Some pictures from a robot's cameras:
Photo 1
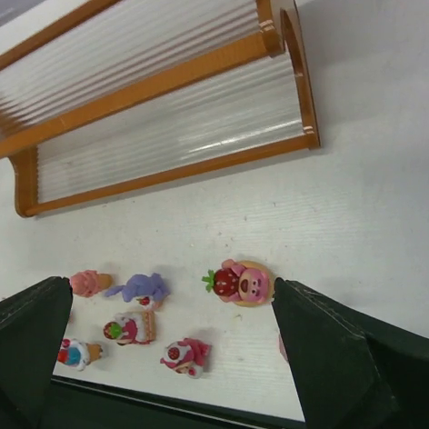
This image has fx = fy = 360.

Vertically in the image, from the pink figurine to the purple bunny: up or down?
up

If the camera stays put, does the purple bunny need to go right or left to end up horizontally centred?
right

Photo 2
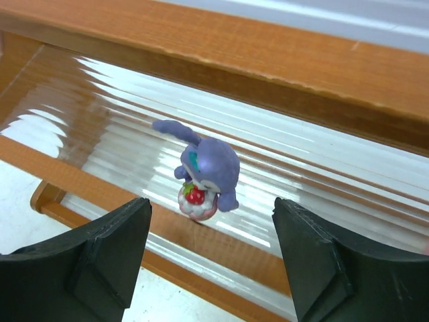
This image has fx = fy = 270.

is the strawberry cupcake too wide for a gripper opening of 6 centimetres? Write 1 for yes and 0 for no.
0

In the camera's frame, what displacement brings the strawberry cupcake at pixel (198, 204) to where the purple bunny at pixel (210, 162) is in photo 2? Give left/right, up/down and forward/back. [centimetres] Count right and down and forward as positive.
(+0.8, -2.6, -2.1)

